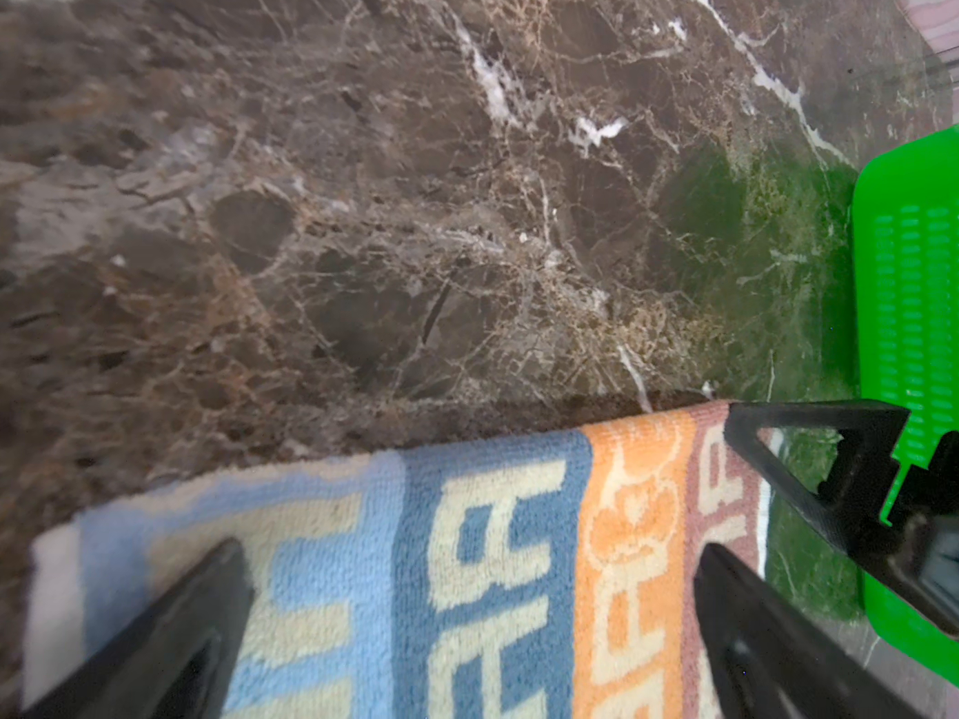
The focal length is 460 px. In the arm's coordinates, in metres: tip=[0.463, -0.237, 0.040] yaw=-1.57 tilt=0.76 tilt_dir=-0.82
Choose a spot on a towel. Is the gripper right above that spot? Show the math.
Towel: pixel (472, 579)
Going straight down, the gripper lands at: (408, 530)
Error right in the picture ≈ 0.020 m
Error up in the picture ≈ -0.016 m
Picture right, in the arm's axes = (cos(yaw), sin(yaw)) = (cos(-1.57), sin(-1.57)) = (0.001, -1.000)
Picture up, in the arm's axes = (-sin(yaw), cos(yaw)) = (1.000, 0.001)
Move = error right · picture right + error up · picture up = 0.020 · (0.001, -1.000) + (-0.016) · (1.000, 0.001) = (-0.016, -0.020) m
Goal = tip + move = (0.463, -0.237) + (-0.016, -0.020) = (0.447, -0.257) m
Distance to move = √((-0.016)² + (-0.020)²) = 0.026 m
Lined up (within 0.02 m)? 0.026 ≥ 0.02, so no
